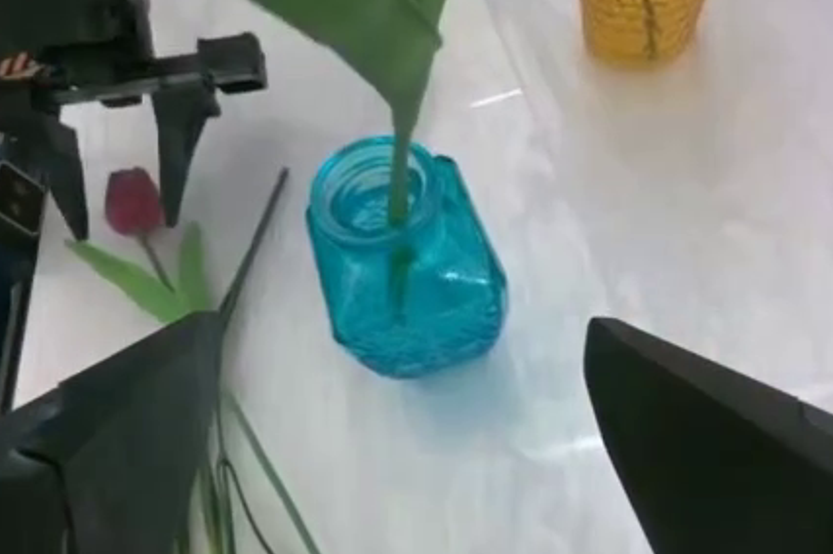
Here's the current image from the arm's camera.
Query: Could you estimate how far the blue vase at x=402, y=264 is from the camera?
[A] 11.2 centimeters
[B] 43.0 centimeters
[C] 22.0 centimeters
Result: [C] 22.0 centimeters
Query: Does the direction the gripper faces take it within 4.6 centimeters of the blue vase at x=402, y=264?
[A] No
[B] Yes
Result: [B] Yes
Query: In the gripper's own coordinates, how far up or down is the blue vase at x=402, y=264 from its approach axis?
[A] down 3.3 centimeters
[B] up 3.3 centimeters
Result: [A] down 3.3 centimeters
